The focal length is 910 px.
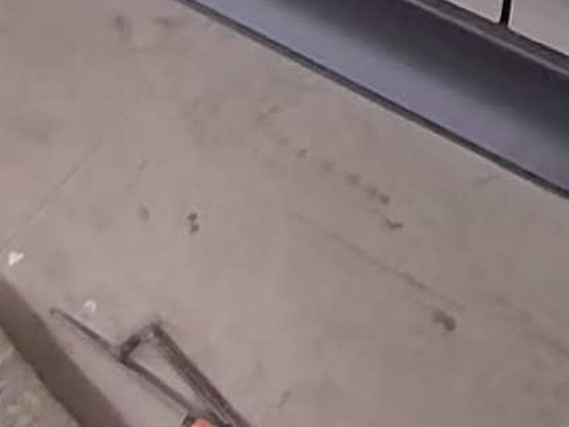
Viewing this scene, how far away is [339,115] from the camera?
1132 millimetres

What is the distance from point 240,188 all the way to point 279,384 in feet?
0.789

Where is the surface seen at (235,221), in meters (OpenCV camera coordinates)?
(-0.056, 0.010, 1.028)

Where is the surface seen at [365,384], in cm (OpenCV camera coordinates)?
(8.2, 17.4, 92.4)

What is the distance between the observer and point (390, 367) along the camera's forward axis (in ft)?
3.075

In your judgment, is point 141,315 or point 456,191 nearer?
point 141,315

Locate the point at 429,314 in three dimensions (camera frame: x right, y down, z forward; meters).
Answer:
(0.153, 0.108, 0.974)

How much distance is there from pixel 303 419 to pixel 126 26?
555mm

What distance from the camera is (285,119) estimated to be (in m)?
1.106

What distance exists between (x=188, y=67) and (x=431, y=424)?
512mm

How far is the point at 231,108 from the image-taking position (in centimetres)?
108.2

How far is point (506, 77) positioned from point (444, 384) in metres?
0.328

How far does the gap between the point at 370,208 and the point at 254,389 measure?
26.0 centimetres

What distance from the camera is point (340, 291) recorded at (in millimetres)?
993

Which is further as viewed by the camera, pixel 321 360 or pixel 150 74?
pixel 150 74

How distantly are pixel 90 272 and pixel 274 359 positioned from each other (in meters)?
0.218

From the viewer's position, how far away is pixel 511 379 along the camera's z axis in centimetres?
94.2

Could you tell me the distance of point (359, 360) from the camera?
0.943 meters

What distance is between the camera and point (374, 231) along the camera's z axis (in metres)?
1.031

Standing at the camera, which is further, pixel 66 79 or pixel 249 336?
pixel 66 79

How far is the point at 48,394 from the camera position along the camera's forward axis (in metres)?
0.860
